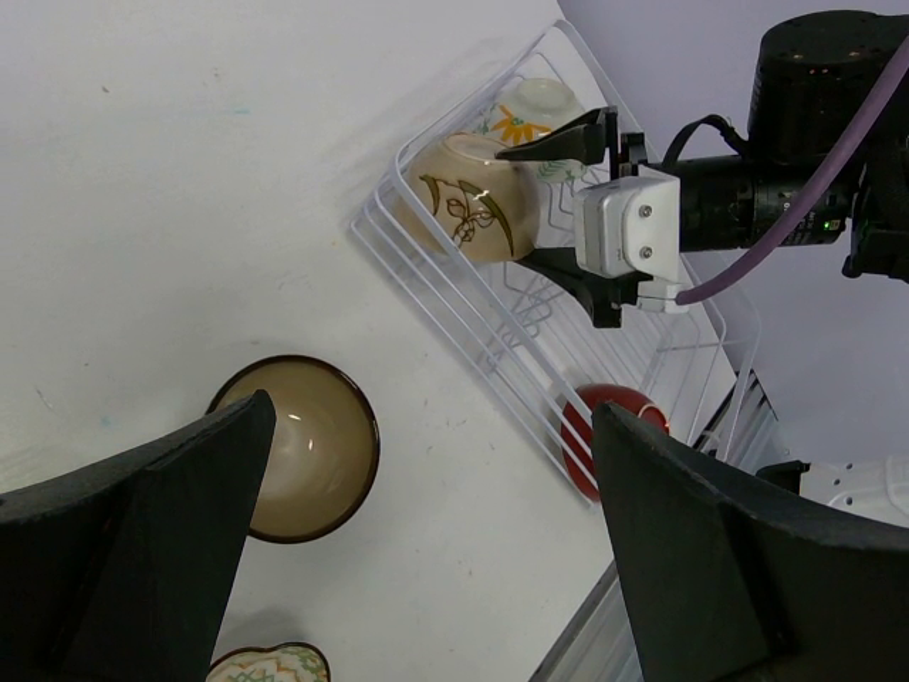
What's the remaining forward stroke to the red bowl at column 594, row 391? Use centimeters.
22.5cm
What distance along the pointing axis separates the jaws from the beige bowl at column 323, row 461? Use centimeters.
10.0cm
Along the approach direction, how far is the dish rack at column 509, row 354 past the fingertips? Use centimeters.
25.6cm
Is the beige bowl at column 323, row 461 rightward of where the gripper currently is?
No
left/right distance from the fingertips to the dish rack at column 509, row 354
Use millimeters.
Right 57mm
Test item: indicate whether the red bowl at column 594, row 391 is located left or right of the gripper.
Right
